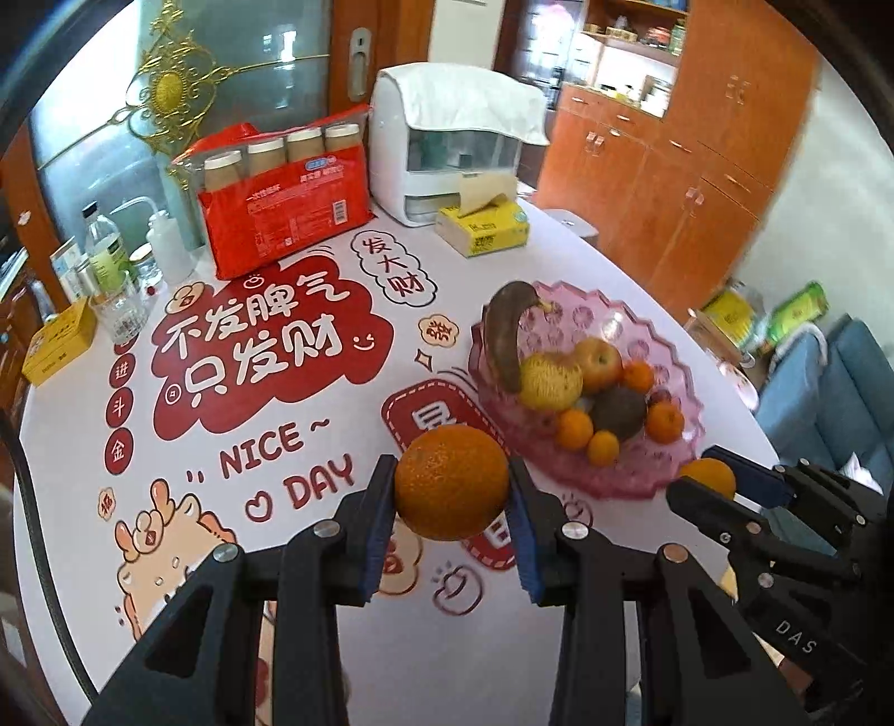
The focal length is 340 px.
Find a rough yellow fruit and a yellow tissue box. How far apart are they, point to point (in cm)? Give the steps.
Rough yellow fruit: pixel (551, 376), depth ≈ 31.7 cm
Yellow tissue box: pixel (501, 225), depth ≈ 51.9 cm
Gap across the image ≈ 25.0 cm
Depth gap = 51.9 - 31.7 = 20.2 cm
Distance = sqrt(gap across the image^2 + depth gap^2) = sqrt(25.0^2 + 20.2^2) = 32.1 cm
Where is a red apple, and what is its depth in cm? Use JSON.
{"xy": [600, 361], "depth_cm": 35.2}
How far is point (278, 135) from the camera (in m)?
0.366
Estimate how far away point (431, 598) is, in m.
0.245
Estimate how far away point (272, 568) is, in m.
0.068
